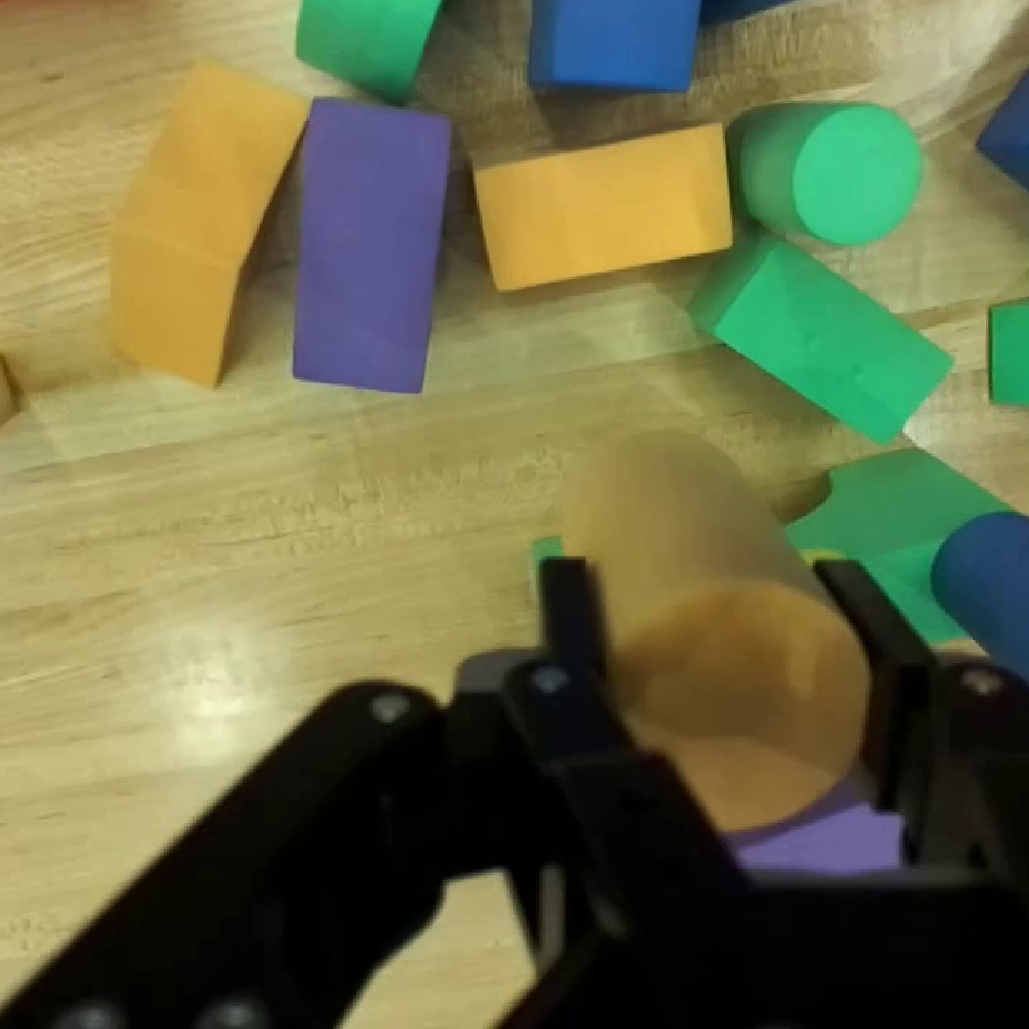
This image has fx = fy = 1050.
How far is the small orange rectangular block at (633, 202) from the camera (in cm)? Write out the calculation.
Real size ≈ 7.4 cm
Endpoints: (485, 231), (727, 184)
Size in pixels = sqrt((727 - 485)^2 + (231 - 184)^2) = 247 px
Distance from the camera = focal length * real size / size in pixels = 1050 * 7.4 / 247 = 31.5 cm
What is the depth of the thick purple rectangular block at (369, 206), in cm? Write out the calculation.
Real size ≈ 7.3 cm
Endpoints: (350, 385), (381, 105)
Size in pixels = sqrt((381 - 350)^2 + (385 - 105)^2) = 282 px
Distance from the camera = focal length * real size / size in pixels = 1050 * 7.3 / 282 = 27.2 cm
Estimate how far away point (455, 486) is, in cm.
38.3
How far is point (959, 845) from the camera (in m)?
0.109
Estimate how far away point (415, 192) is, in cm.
27.3
